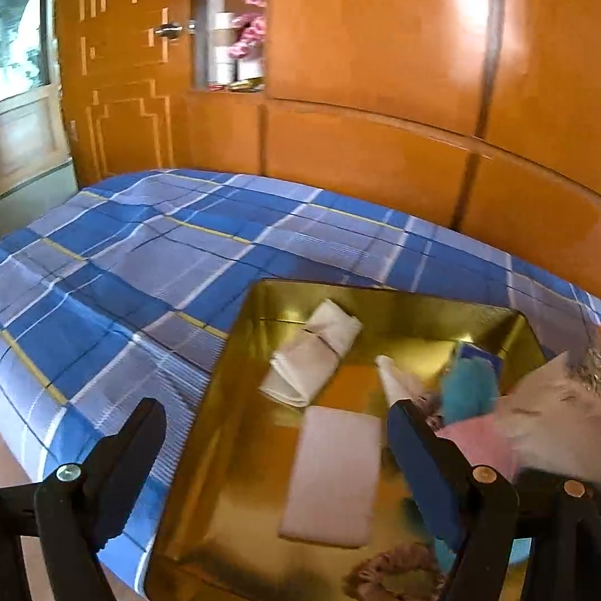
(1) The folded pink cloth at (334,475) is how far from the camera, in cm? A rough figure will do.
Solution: Looks like 20 centimeters.
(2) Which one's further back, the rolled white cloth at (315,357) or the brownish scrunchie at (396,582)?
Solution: The rolled white cloth lies farther out.
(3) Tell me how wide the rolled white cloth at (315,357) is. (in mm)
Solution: Best guess: 48 millimeters.
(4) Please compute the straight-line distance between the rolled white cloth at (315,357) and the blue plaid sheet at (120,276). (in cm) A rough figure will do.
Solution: It's about 27 centimeters.
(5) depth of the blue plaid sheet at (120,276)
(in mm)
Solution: The camera is 395 millimeters from the blue plaid sheet at (120,276).
